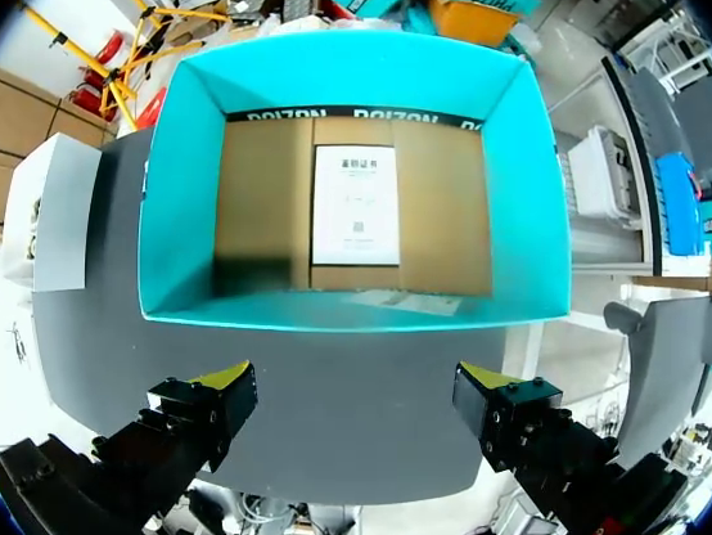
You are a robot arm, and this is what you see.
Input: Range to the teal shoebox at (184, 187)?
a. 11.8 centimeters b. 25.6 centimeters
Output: b. 25.6 centimeters
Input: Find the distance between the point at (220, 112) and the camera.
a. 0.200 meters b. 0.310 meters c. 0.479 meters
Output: b. 0.310 meters
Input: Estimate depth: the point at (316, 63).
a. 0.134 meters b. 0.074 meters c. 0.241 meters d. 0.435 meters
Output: c. 0.241 meters
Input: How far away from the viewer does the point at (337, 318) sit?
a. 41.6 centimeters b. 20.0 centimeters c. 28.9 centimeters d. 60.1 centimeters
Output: b. 20.0 centimeters
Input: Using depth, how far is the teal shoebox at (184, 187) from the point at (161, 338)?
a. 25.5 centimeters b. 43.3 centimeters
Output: a. 25.5 centimeters
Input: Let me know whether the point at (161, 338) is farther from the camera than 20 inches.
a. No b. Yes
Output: a. No
